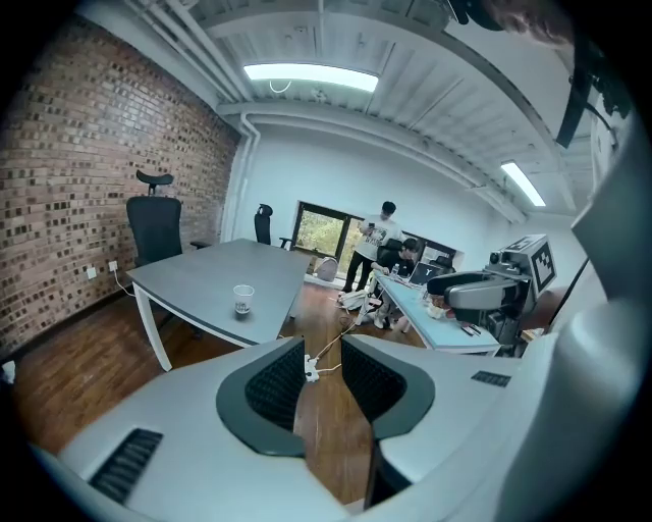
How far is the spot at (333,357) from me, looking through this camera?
~127 centimetres
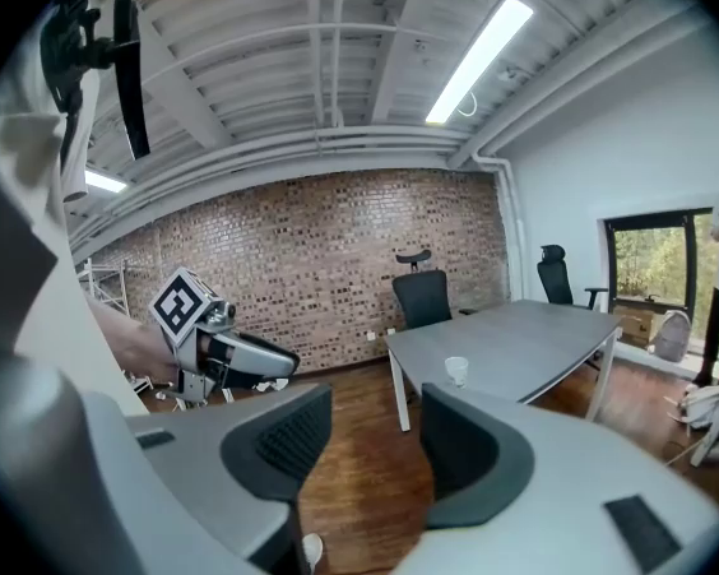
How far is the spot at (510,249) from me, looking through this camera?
~212 centimetres
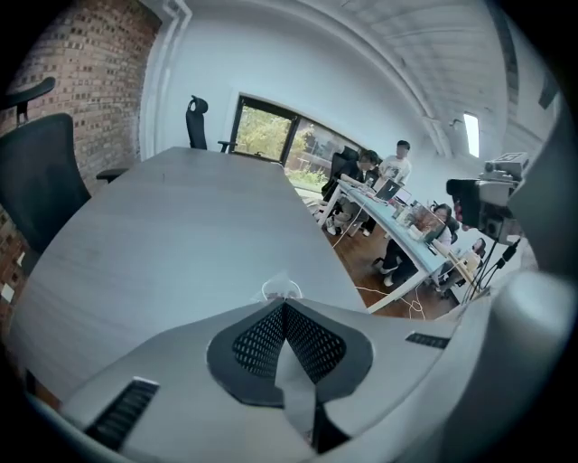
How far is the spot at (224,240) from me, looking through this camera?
~29 centimetres
